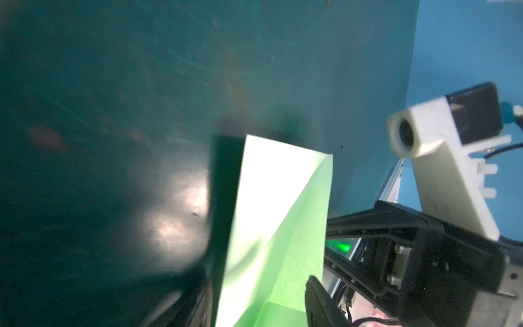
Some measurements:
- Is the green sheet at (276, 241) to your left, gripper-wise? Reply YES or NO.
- NO
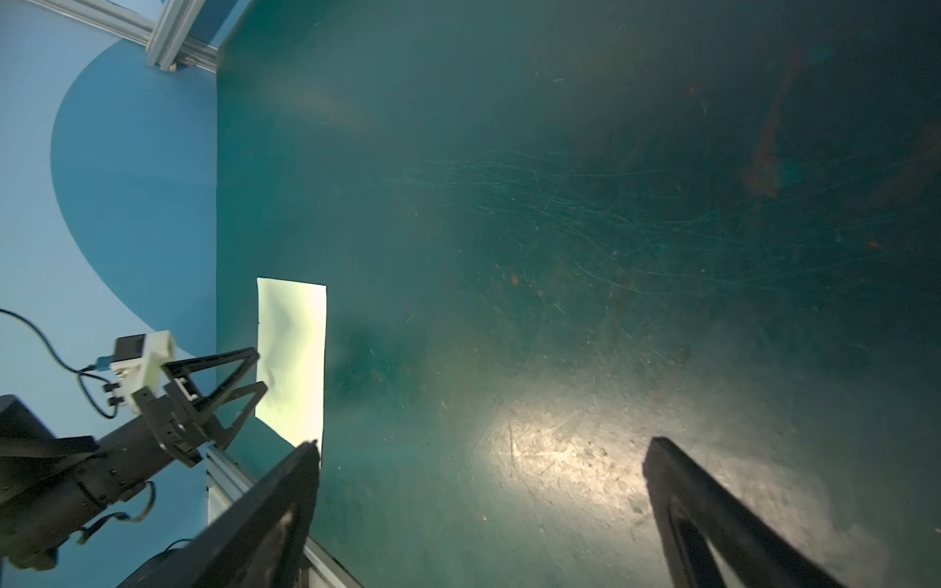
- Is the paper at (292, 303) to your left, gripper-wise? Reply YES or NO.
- YES
